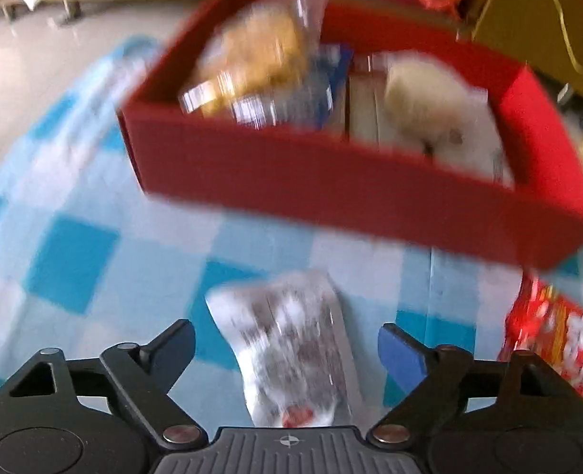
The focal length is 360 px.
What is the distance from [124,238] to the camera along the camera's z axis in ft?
0.629

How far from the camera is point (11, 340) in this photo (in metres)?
0.154

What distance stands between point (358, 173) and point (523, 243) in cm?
11.6

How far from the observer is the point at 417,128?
225 millimetres

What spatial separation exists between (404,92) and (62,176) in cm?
24.0

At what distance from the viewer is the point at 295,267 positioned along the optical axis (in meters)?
0.195

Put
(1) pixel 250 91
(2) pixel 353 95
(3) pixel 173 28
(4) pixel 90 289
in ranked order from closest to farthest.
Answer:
(1) pixel 250 91, (4) pixel 90 289, (2) pixel 353 95, (3) pixel 173 28

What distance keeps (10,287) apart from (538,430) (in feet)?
0.828

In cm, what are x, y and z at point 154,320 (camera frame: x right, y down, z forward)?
(-7.1, 4.3, 17.2)

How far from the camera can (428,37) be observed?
254 mm

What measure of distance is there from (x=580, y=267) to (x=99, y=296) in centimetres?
34.5

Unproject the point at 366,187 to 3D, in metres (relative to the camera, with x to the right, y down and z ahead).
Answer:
(0.036, -0.024, 0.169)

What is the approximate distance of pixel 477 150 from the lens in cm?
22.7

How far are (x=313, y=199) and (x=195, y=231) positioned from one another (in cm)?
7.0

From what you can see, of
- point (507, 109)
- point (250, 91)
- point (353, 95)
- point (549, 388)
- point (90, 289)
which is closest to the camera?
point (549, 388)

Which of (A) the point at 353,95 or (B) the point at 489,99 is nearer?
(A) the point at 353,95

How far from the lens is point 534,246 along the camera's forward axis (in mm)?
183

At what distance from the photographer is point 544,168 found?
0.221m

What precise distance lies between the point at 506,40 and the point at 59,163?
86.9 centimetres

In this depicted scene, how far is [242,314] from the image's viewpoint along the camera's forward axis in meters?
0.170

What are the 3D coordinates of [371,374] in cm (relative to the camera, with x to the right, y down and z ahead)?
(4.1, 7.0, 17.0)

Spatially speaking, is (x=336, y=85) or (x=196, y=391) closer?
(x=196, y=391)

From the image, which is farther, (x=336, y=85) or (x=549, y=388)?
(x=336, y=85)
